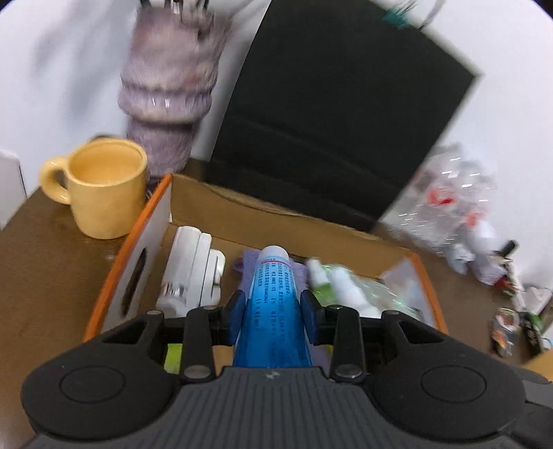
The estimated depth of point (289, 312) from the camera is 131mm.
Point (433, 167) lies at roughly 387mm from the camera.
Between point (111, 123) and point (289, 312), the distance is 459mm.
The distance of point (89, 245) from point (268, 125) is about 244mm.
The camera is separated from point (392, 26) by 186mm.
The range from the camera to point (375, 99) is 247mm.
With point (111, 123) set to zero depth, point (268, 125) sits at -91mm.
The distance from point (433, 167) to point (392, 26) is 275mm.
